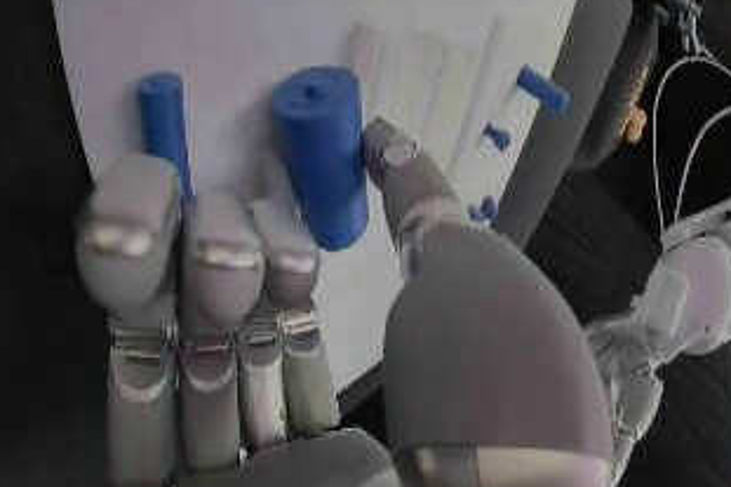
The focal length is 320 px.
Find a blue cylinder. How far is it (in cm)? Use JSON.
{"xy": [318, 116], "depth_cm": 10.3}
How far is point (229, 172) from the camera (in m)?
0.123
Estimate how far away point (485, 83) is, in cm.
19.1
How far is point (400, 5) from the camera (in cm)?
12.5
